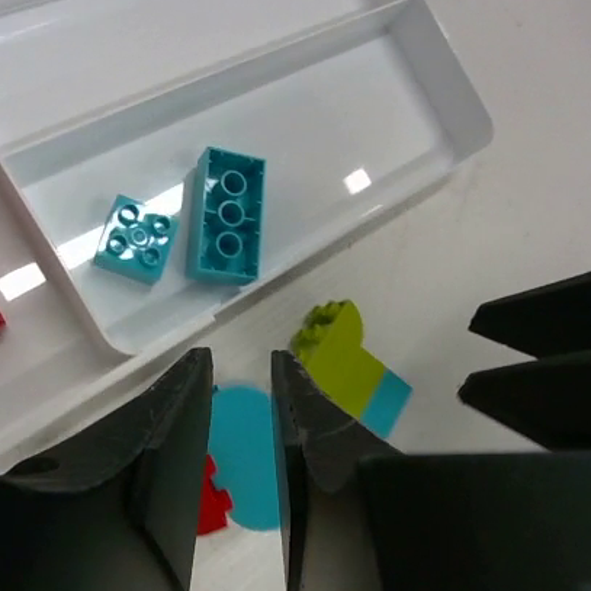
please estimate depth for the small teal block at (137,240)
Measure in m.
0.26 meters
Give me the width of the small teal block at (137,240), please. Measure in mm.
31 millimeters
